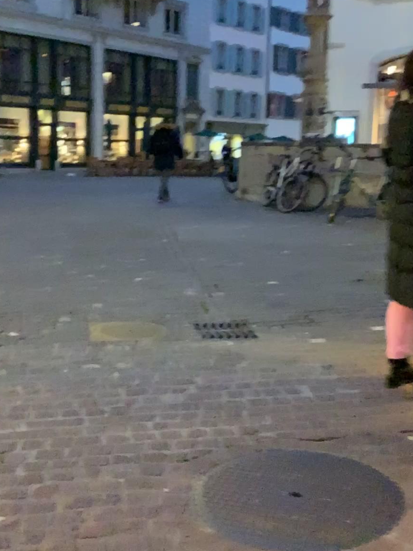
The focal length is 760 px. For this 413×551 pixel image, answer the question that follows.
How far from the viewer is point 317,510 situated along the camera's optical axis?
2.57 m

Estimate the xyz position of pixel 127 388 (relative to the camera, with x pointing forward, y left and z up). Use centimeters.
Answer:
(375, 38, -55)

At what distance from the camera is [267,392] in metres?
3.70

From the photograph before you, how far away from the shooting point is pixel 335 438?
10.3 feet

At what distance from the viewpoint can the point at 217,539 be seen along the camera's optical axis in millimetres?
2405

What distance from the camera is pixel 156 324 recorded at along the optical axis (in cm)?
488

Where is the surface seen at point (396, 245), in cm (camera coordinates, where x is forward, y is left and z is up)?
(352, -88, 14)

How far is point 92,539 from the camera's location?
2.40 meters

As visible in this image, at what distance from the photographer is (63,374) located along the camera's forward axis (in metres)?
3.95

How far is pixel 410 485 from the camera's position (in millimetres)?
2716

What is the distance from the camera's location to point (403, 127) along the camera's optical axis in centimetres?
340
